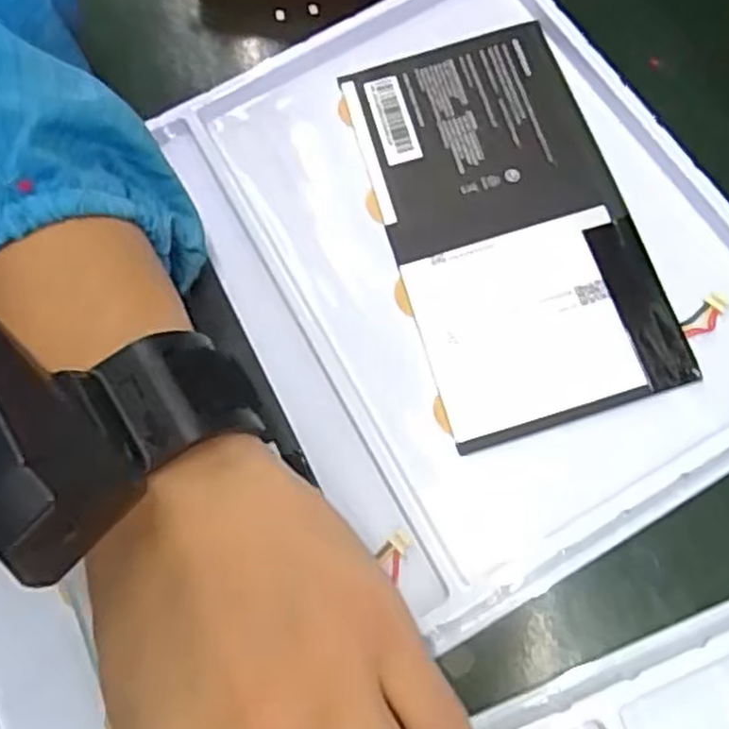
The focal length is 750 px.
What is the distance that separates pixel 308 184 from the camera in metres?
0.315

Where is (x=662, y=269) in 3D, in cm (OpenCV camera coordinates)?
(11.4, -3.6, 27.6)

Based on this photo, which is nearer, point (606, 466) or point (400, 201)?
point (606, 466)

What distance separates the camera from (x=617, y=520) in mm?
244

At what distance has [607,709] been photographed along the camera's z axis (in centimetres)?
22.7

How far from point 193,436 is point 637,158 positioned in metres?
0.200

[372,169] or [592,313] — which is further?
[372,169]

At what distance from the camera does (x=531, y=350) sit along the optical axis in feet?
0.894

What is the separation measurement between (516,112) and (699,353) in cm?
12.4

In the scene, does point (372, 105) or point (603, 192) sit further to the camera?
point (372, 105)

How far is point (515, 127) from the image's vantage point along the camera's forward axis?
0.997 feet

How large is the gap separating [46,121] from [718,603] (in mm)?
265

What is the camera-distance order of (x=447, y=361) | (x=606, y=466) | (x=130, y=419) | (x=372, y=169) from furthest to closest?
(x=372, y=169) > (x=447, y=361) > (x=606, y=466) > (x=130, y=419)

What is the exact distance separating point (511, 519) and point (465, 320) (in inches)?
3.00

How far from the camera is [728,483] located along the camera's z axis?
0.257 m

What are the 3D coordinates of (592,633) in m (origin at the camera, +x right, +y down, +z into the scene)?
(0.078, 0.091, 0.248)

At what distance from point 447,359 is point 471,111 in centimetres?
11.0

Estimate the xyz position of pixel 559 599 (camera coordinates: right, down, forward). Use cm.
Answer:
(6.8, 8.1, 25.5)

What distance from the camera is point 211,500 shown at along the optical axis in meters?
0.210

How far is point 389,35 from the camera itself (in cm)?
32.9

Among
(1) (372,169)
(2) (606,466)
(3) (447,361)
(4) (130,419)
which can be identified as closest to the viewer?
(4) (130,419)

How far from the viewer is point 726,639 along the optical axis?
0.227 meters
